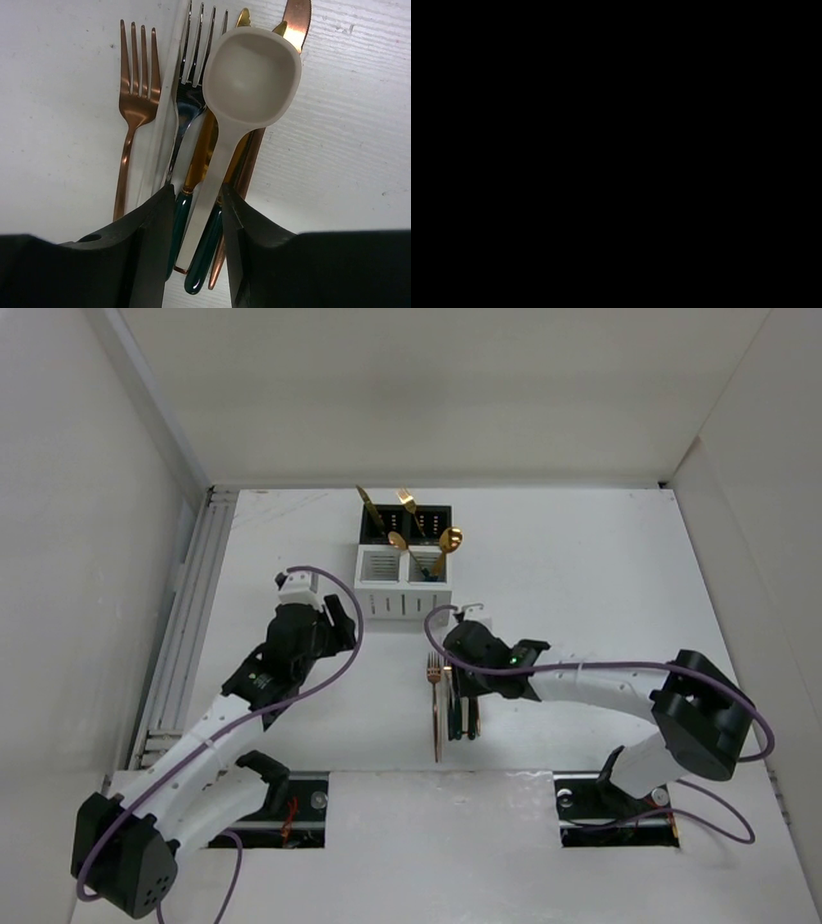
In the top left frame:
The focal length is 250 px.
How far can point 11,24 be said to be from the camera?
15.8 cm

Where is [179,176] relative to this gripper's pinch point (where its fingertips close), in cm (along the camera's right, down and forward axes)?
(-1.4, -0.5, 2.7)

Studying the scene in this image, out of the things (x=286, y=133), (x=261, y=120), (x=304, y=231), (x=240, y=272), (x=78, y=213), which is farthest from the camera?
(x=78, y=213)

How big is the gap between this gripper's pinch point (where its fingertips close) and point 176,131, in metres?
0.041

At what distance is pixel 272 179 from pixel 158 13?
12.3 cm

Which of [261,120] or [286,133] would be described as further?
[286,133]

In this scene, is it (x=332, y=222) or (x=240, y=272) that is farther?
(x=332, y=222)

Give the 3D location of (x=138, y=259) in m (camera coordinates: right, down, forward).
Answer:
(-0.019, 0.029, 0.070)

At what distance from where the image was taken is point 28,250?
3.3cm

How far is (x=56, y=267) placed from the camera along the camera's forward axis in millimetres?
39

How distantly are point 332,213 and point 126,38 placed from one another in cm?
17.3

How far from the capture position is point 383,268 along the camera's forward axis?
3.1cm

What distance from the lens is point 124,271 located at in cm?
6.0

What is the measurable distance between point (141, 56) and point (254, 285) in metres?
0.141

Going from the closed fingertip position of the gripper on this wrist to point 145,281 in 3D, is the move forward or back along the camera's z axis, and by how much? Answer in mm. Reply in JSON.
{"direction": "back", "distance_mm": 70}

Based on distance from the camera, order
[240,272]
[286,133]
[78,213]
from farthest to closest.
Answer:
[78,213], [286,133], [240,272]

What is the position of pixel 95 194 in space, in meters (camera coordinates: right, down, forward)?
(-0.084, 0.030, 0.191)

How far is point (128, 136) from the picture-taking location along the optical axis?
171mm

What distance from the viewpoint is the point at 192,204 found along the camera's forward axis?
181 mm

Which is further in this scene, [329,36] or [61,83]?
[61,83]

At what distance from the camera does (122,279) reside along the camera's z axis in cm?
5.9

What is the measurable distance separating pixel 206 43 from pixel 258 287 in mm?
130

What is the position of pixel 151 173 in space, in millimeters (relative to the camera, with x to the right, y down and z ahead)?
(-39, 12, 178)

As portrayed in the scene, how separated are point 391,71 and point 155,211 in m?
0.145

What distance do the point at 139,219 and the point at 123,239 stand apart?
2.1 cm

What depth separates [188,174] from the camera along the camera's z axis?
173 millimetres

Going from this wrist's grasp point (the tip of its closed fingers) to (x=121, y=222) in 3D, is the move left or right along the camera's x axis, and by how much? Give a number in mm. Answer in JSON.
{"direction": "left", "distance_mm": 25}
